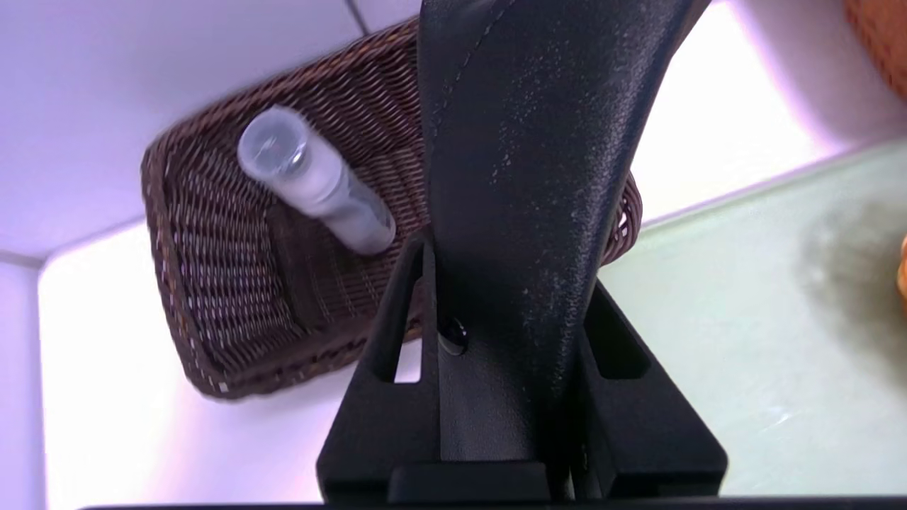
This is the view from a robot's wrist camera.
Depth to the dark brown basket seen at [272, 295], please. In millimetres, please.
372 mm

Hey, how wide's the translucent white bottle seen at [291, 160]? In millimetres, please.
41 mm

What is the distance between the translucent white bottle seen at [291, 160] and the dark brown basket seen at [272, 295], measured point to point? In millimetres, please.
173 mm

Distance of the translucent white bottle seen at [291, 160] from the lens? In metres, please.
0.234 m

